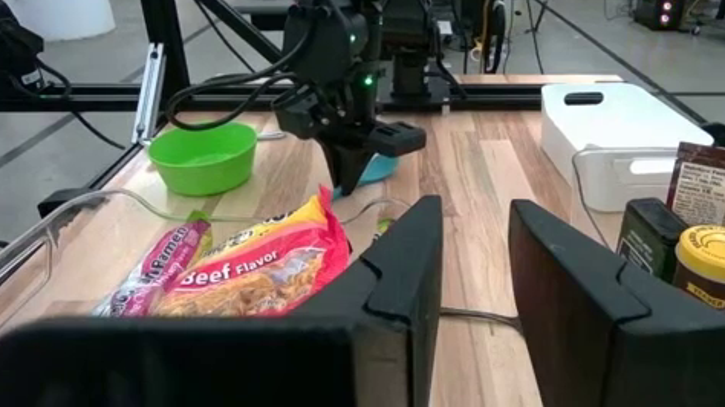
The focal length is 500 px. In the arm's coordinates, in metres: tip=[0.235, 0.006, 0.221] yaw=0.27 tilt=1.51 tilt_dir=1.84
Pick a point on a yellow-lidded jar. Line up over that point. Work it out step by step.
Yellow-lidded jar: at (722, 256)
Spot straight below the gripper: below the image
Gap right in the image ≈ 0.170 m
Gap up in the image ≈ 0.152 m
Image right, in the arm's axes = (cos(yaw), sin(yaw)) = (cos(0.27), sin(0.27)) = (0.964, 0.267)
Image up, in the arm's axes = (-sin(yaw), cos(yaw)) = (-0.267, 0.964)
Move = gap right * image right + gap up * image up = 0.170 * (0.964, 0.267) + 0.152 * (-0.267, 0.964) = (0.123, 0.192) m
Goal = tip + move = (0.235, 0.006) + (0.123, 0.192) = (0.358, 0.198) m
Length of the move = sqrt(0.123^2 + 0.192^2) = 0.228 m
Lined up before moving (within 0.02 m)? 0.228 >= 0.02, so no
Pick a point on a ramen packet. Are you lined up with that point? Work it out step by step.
Ramen packet: at (259, 274)
Spot straight below the gripper: below the image
Gap right in the image ≈ -0.101 m
Gap up in the image ≈ 0.123 m
Image right, in the arm's axes = (cos(yaw), sin(yaw)) = (cos(0.27), sin(0.27)) = (0.964, 0.267)
Image up, in the arm's axes = (-sin(yaw), cos(yaw)) = (-0.267, 0.964)
Move = gap right * image right + gap up * image up = -0.101 * (0.964, 0.267) + 0.123 * (-0.267, 0.964) = (-0.130, 0.092) m
Goal = tip + move = (0.235, 0.006) + (-0.130, 0.092) = (0.105, 0.098) m
Length of the move = sqrt((-0.130)^2 + 0.092^2) = 0.159 m
Lined up (within 0.02 m)? 0.159 >= 0.02, so no
